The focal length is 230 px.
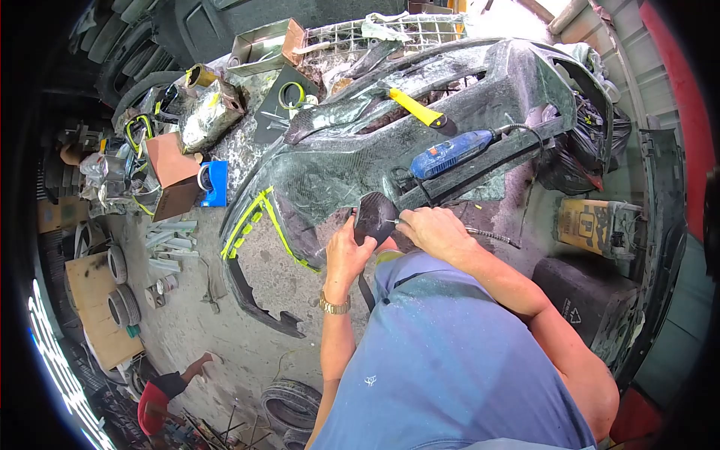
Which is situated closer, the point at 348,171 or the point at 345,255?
the point at 345,255

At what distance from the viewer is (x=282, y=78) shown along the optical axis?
1.827 feet

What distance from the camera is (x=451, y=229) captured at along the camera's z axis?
0.34 meters

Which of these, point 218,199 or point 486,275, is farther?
point 218,199

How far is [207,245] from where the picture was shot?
1.66m

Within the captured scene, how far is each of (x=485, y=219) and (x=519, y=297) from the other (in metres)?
1.16

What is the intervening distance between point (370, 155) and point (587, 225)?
137.5 centimetres

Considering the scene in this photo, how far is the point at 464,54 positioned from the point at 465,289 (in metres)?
0.54

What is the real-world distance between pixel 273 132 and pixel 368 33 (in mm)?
443

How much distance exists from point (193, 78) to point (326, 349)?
1042 mm

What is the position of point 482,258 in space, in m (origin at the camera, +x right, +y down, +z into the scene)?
(0.173, 0.053, 0.324)

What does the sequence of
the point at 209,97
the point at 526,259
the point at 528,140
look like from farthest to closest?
1. the point at 526,259
2. the point at 209,97
3. the point at 528,140

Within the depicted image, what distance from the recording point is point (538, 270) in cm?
128.9

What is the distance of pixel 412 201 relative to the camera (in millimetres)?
494

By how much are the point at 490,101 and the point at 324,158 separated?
0.38 m

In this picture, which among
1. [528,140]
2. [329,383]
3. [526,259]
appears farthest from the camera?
[526,259]

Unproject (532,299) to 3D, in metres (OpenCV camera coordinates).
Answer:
(0.270, 0.127, 0.301)

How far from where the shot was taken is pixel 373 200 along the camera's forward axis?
16.88 inches

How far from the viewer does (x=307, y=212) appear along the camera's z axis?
55.1 centimetres

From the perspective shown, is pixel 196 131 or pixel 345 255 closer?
pixel 345 255

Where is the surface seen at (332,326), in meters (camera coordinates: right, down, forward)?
(-0.068, 0.182, 0.377)

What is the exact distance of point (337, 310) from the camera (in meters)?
0.38

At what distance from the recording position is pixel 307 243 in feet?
1.77
